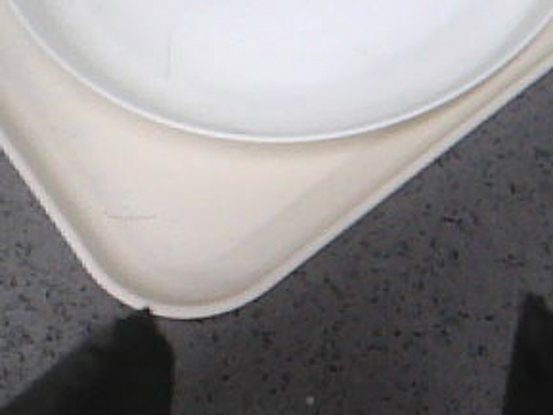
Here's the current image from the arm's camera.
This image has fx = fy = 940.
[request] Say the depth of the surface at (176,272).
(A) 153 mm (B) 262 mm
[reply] B
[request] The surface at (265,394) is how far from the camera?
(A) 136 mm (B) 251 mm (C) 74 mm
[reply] B
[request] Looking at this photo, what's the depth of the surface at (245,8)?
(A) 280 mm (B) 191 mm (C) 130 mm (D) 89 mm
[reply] A
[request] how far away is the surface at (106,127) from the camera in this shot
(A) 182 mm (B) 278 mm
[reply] B
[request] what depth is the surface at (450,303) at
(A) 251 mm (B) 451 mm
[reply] A
